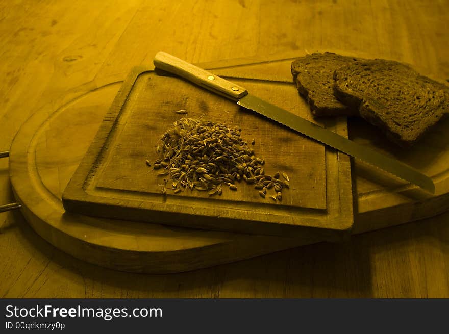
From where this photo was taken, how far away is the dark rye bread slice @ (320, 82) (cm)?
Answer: 76.1
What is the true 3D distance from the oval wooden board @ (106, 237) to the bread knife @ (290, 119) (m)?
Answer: 0.215
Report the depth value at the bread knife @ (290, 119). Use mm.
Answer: 724
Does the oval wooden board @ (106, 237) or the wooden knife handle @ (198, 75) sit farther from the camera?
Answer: wooden knife handle
